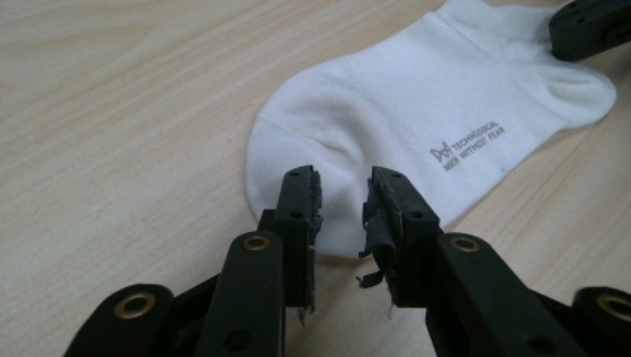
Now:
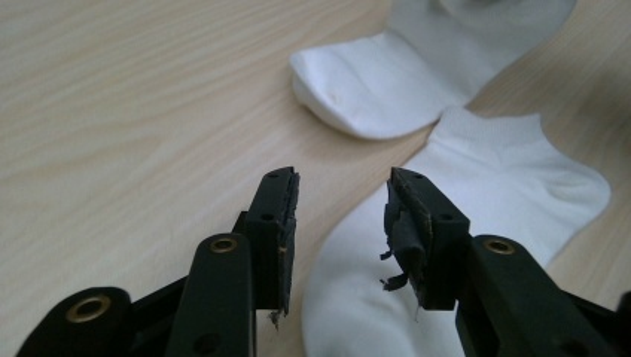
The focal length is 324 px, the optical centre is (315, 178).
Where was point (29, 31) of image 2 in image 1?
out of view
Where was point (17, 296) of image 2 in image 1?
out of view
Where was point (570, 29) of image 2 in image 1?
out of view
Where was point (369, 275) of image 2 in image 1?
hidden
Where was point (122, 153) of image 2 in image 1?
[105, 40]
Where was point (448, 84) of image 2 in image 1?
out of view
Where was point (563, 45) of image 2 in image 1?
out of view
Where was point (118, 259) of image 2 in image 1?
[97, 150]
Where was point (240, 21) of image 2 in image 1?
out of view
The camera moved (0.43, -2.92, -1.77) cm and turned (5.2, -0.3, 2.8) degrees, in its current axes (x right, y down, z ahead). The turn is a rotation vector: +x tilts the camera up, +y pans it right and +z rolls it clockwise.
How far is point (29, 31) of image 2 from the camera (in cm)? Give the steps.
Same point in image 1: out of view, so can't triangulate
Depth by eye ~ 19.1 cm
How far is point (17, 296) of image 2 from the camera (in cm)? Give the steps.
Same point in image 1: out of view, so can't triangulate
Depth by eye ~ 12.0 cm
